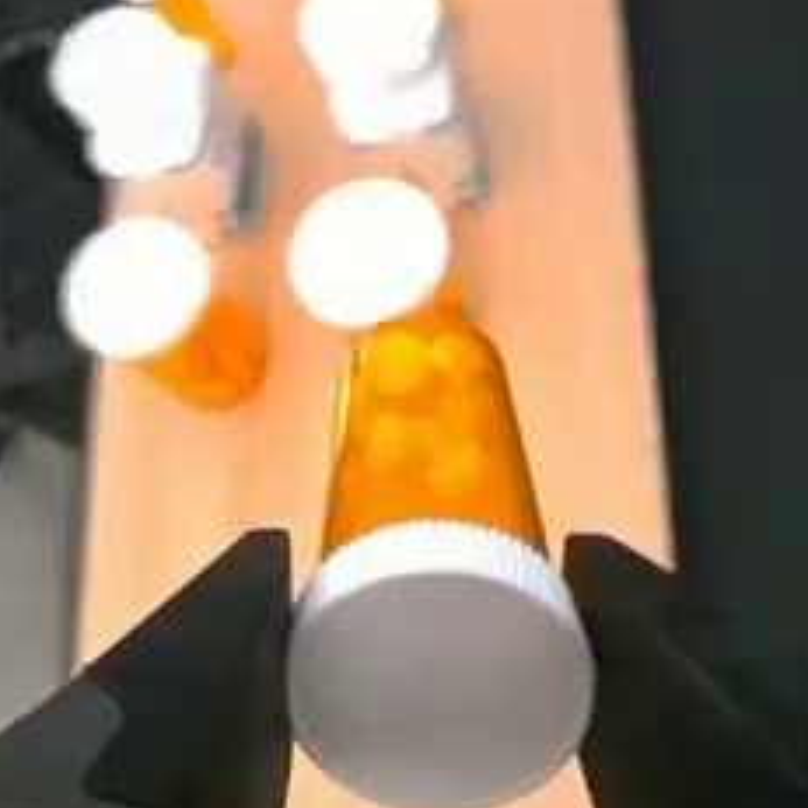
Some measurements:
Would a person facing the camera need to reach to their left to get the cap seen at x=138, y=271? no
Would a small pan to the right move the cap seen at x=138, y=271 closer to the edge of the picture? yes
